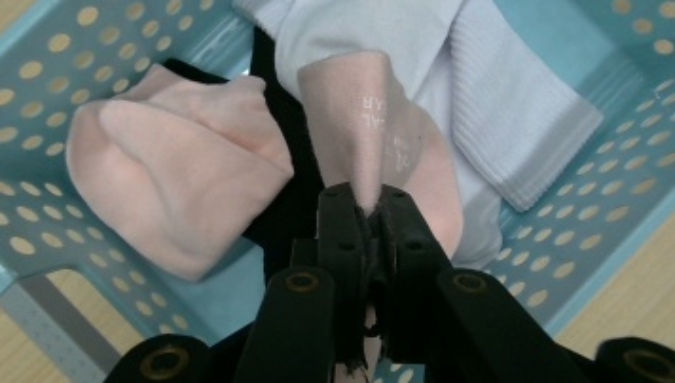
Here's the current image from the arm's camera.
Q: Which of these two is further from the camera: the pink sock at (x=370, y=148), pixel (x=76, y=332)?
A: pixel (x=76, y=332)
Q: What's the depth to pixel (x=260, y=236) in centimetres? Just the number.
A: 20.2
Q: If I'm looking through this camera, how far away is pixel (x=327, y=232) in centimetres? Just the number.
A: 8.9
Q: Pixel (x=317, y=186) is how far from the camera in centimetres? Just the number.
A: 19.3
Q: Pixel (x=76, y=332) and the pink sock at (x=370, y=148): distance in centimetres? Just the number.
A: 12.0
